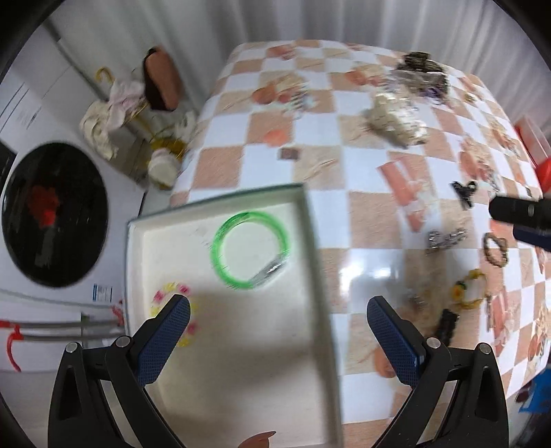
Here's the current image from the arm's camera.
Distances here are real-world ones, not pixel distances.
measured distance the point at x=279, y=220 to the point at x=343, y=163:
109mm
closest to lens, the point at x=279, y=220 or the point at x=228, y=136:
the point at x=279, y=220
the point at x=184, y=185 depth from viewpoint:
256mm
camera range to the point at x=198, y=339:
195mm
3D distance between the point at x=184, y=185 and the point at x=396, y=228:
268mm
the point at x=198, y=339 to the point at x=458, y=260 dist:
319mm
